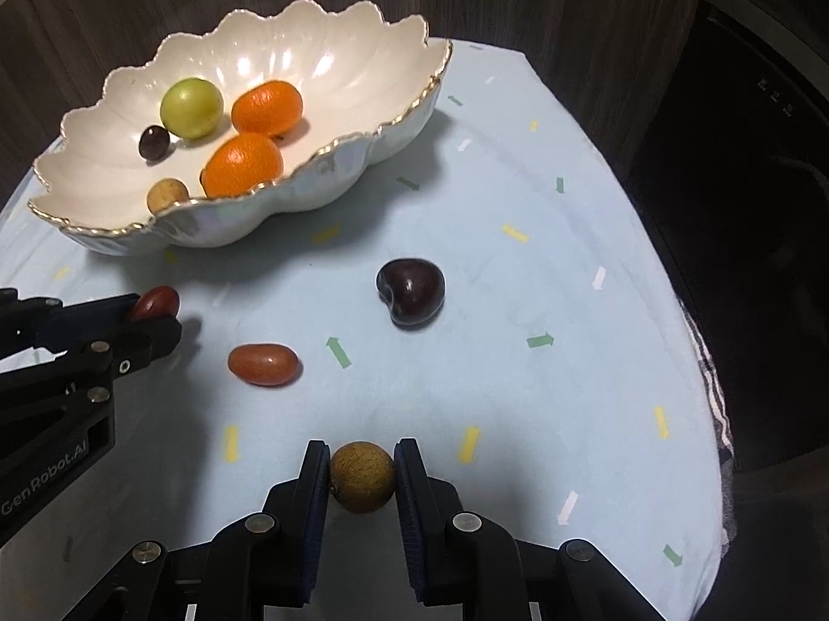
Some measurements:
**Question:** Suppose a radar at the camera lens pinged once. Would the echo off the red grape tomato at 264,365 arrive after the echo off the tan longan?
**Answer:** yes

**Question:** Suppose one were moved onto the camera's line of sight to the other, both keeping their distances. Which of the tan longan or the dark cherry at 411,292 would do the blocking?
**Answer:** the tan longan

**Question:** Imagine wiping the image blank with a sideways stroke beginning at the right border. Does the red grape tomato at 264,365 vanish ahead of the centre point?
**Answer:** no

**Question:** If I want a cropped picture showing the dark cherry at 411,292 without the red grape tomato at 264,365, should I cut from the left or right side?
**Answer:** left

